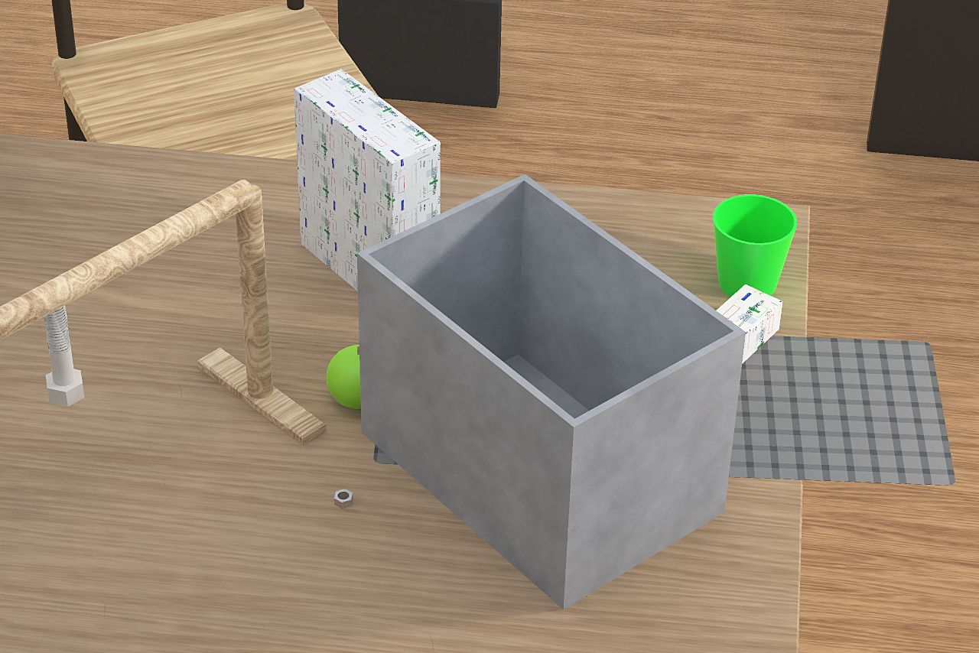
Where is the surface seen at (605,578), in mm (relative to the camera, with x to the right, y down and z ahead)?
(105, 227, 2010)

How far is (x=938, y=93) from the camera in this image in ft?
13.205

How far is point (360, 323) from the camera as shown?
207.6cm

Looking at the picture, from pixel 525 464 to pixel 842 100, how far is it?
8.099ft

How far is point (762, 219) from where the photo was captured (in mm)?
2345

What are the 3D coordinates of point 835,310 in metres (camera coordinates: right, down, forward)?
(0.585, -0.028, 3.767)

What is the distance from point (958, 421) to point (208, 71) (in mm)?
1310

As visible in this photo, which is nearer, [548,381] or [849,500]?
[548,381]

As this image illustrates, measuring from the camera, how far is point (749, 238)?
2.360 meters

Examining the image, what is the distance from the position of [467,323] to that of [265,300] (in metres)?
0.203

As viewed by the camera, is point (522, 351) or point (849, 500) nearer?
point (522, 351)

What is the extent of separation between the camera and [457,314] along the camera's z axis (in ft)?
7.078

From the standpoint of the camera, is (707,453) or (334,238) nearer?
(707,453)

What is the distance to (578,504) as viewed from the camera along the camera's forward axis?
1.916 metres

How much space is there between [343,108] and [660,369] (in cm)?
43.8

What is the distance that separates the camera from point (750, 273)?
2302mm

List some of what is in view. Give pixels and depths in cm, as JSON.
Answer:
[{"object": "bolt", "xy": [61, 362], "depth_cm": 196.7}, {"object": "box", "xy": [359, 170], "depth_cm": 222.8}]

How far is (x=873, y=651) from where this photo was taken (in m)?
3.174
